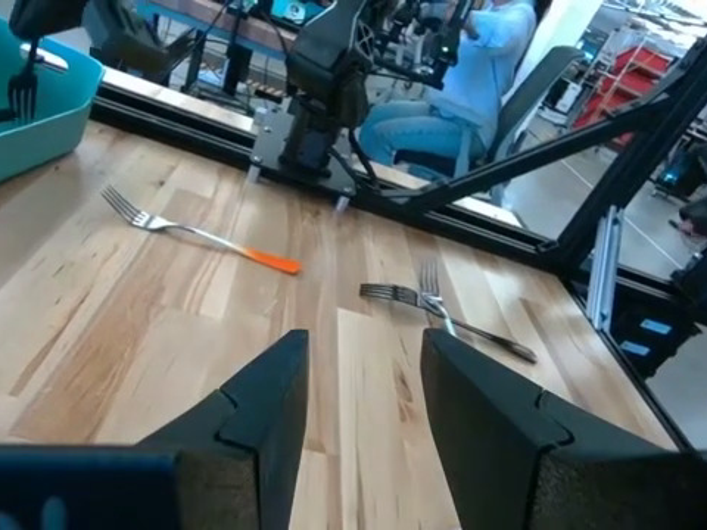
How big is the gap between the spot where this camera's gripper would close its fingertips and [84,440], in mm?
194

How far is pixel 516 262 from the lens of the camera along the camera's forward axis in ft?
2.07

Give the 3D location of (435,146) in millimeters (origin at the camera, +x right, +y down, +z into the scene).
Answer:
(309, -452, 1843)

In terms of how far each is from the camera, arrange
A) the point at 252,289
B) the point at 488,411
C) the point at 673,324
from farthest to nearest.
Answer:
the point at 673,324
the point at 252,289
the point at 488,411

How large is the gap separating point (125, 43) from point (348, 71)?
0.785 ft

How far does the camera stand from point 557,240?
2.086 feet

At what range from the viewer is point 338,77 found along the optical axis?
481 millimetres

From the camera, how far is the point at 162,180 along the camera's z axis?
459mm

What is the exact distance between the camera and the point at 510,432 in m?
0.07

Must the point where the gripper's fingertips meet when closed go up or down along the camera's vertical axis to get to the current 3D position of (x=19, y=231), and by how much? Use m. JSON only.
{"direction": "up", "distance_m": 0.044}

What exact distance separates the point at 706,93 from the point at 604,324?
10.43 inches

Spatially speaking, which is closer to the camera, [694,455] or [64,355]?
[694,455]

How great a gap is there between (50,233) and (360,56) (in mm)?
330

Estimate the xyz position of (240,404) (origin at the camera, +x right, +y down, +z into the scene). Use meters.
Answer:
(-0.016, 0.020, 0.067)

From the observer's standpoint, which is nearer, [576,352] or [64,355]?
[64,355]

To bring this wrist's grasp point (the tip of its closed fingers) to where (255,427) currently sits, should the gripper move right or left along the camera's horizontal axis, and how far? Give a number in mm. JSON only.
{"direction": "left", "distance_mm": 17}

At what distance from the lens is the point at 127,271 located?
337 mm

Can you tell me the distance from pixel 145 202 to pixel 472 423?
0.40 m

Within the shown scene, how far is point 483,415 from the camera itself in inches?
2.98

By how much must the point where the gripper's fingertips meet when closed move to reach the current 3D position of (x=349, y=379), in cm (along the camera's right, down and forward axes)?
(-0.7, 6.1, 22.9)

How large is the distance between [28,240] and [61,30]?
0.539 ft

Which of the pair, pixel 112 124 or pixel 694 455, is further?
pixel 112 124

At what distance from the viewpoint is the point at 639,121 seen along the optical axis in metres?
0.54

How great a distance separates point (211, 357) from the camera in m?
0.30

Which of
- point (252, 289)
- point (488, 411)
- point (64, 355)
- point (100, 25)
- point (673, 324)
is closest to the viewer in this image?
point (488, 411)

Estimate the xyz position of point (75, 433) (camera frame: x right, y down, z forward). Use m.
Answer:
(-0.139, 0.084, 0.229)

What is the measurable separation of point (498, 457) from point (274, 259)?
1.189ft
